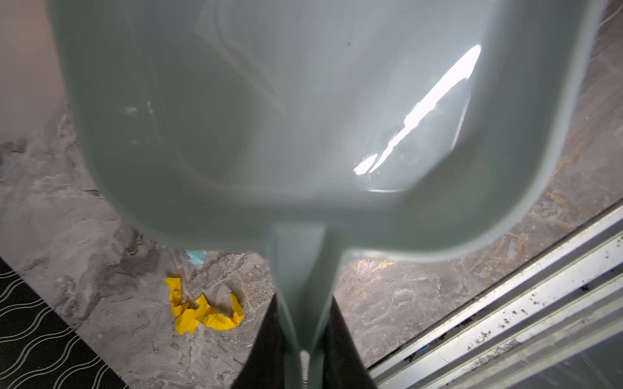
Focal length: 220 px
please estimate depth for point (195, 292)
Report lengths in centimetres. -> 31.0
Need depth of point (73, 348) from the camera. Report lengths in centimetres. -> 43.8
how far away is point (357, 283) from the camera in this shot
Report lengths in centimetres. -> 24.7
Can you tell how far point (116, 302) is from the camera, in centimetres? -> 35.9
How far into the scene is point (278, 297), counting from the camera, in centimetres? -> 6.6
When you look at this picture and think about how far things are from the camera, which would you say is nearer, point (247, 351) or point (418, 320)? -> point (418, 320)
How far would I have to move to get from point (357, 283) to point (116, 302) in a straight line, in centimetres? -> 39.5
